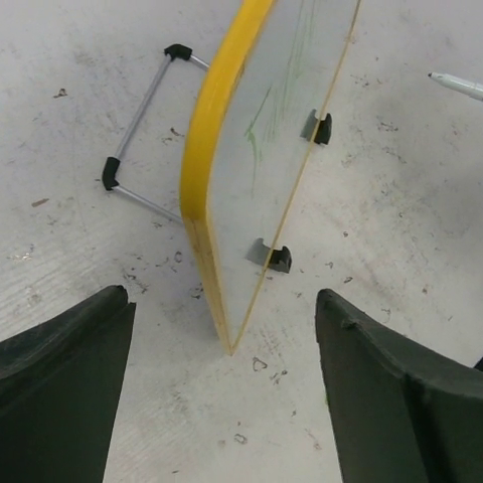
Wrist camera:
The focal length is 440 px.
I want to know the distance between the gripper fingertips and the white marker.
about 0.255 m
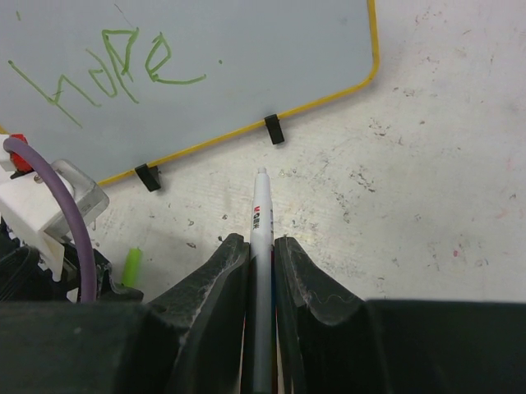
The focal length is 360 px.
I want to know the distance between the gripper fingertips and the board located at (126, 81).
about 0.231 m
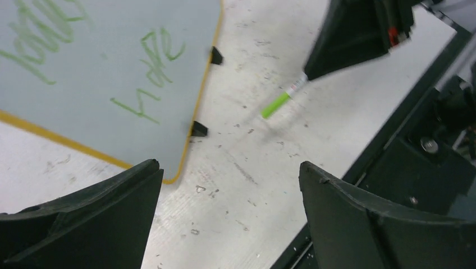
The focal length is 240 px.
I want to know the distance between the gripper fingertips and the marker.
about 0.173 m
